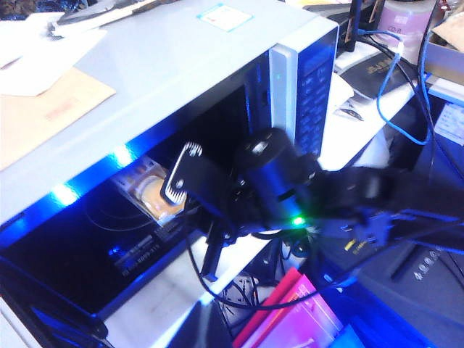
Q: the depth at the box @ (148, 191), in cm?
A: 46.8
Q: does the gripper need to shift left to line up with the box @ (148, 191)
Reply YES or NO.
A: YES
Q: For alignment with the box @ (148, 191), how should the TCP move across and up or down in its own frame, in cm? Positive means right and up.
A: [-12.1, -16.8]
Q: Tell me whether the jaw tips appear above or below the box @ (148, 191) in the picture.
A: below
